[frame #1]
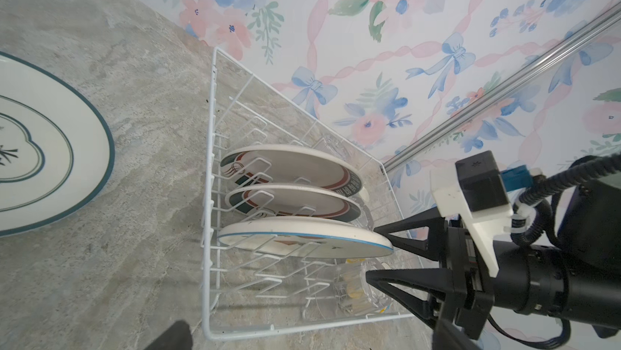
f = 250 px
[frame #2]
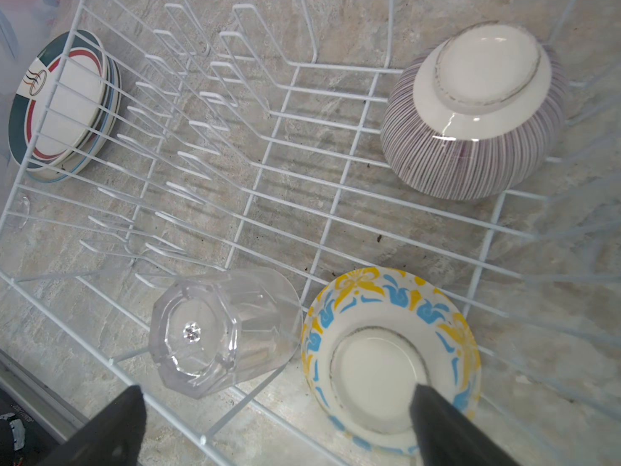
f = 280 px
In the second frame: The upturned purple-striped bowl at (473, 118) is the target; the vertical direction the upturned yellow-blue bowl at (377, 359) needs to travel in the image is up.
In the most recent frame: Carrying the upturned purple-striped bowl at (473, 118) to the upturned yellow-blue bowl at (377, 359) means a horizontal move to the left in the frame.
